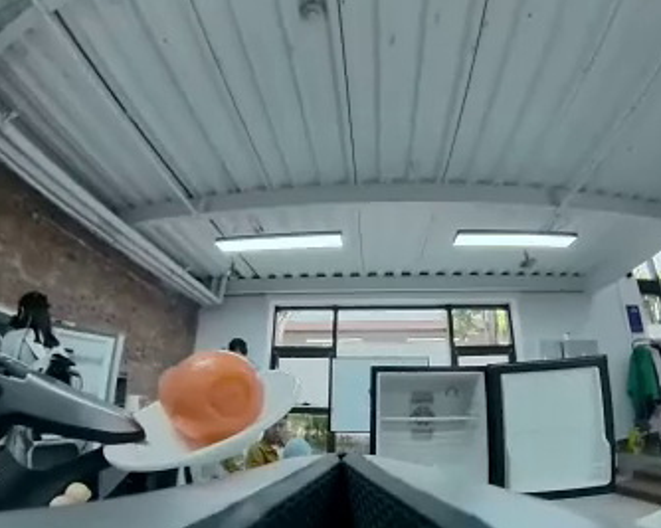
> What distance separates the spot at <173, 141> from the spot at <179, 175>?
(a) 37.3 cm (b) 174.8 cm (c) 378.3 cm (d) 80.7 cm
(a) 37.3 cm
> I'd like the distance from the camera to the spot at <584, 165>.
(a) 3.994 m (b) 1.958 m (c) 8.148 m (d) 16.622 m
(b) 1.958 m
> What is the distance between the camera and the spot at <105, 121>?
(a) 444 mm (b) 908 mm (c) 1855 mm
(c) 1855 mm
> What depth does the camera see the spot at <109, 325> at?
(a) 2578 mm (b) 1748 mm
(a) 2578 mm
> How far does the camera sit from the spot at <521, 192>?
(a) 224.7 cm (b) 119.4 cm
(a) 224.7 cm
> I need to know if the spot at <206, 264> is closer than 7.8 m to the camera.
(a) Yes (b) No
(a) Yes
